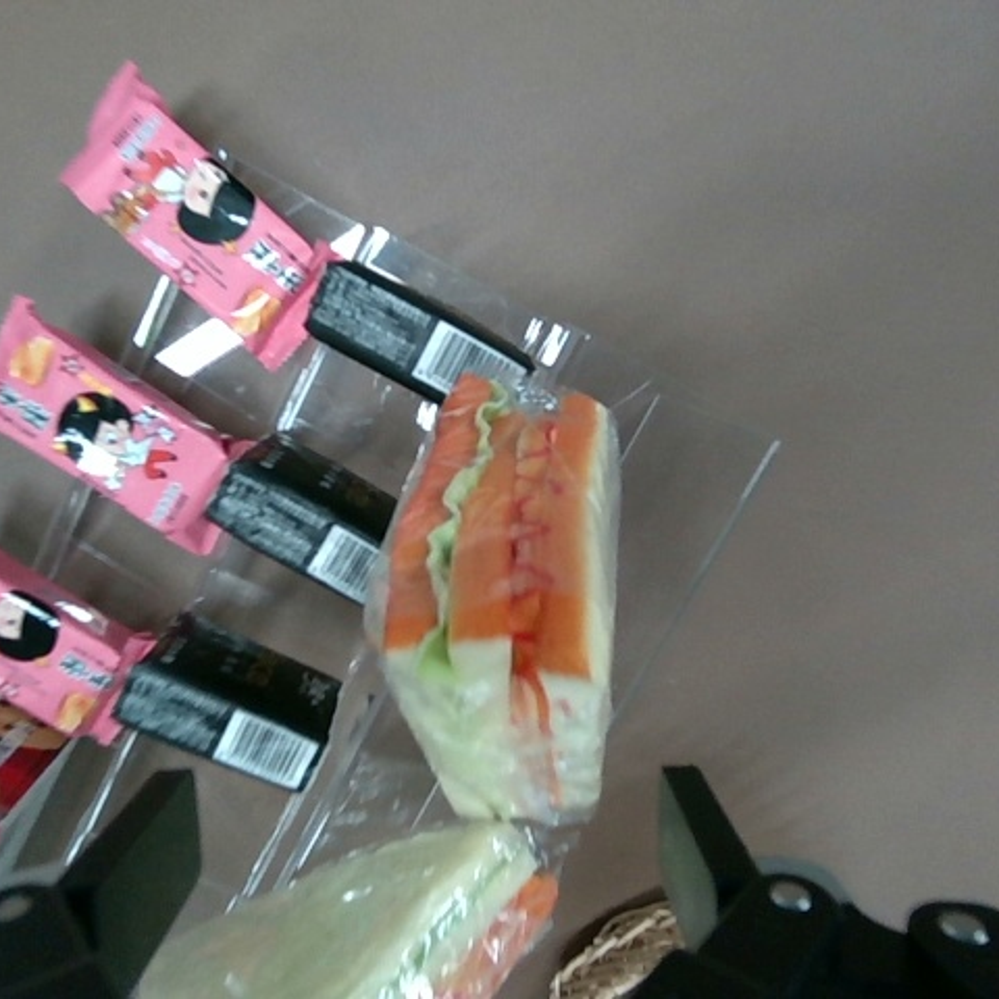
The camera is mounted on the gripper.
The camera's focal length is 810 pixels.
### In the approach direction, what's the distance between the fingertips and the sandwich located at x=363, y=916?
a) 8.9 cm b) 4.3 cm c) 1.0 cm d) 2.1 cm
a)

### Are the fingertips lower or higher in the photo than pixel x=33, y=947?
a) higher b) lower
a)

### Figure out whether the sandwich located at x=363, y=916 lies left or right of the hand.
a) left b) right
a)

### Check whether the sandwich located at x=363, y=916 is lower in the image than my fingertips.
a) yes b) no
a)

